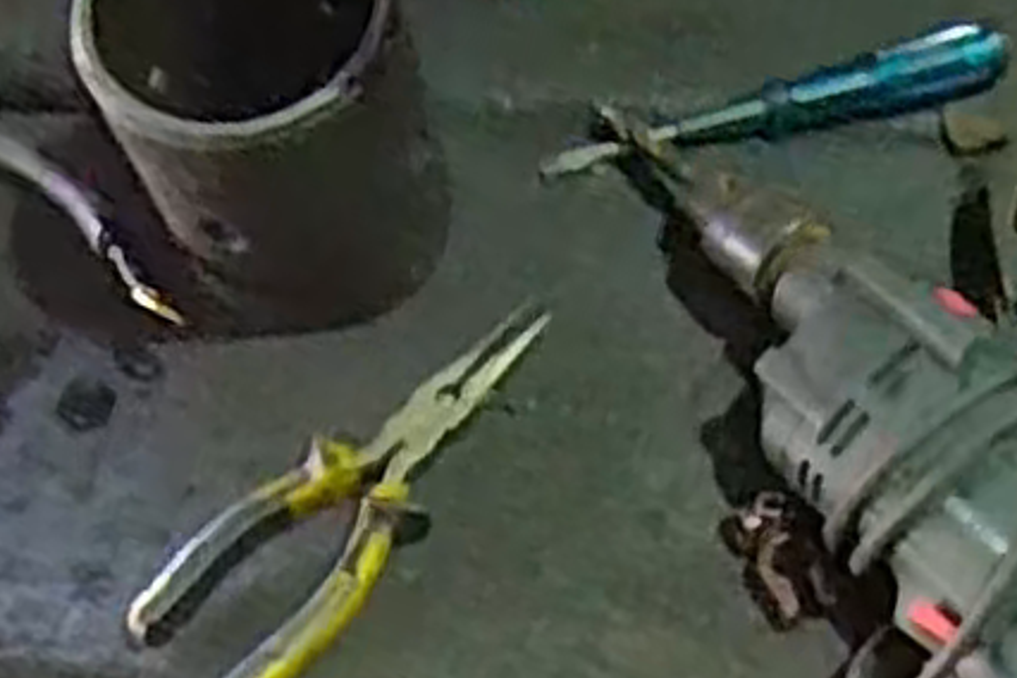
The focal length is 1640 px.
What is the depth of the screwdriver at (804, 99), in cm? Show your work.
Opposite edges: (543, 176), (997, 28)
Actual size parallel to the image plane ≈ 20.0 cm
Apparent size = √((997 - 543)² + (176 - 28)²) = 478 px
Depth = focal length × actual size / apparent size = 1640 × 20.0 / 478 = 68.6 cm
